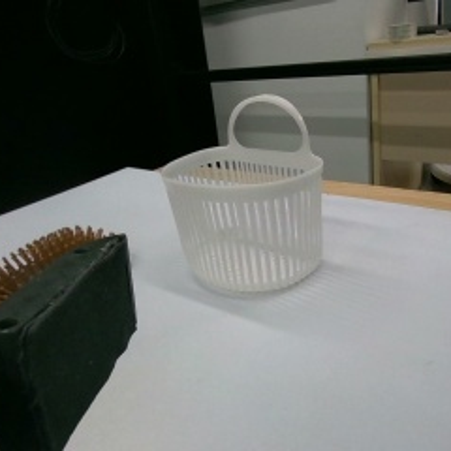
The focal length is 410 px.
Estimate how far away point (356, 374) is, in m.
0.243
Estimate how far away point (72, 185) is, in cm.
147.9
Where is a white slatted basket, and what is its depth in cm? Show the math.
Position in the image: (245, 220)
Endpoints: (175, 219), (322, 177)
Size in pixels = √((322 − 175)² + (219 − 177)²) = 153 px
True size ≈ 12.0 cm
Distance from the camera = focal length × true size / size in pixels = 410 × 12.0 / 153 = 32.2 cm
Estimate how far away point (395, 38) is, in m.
1.335
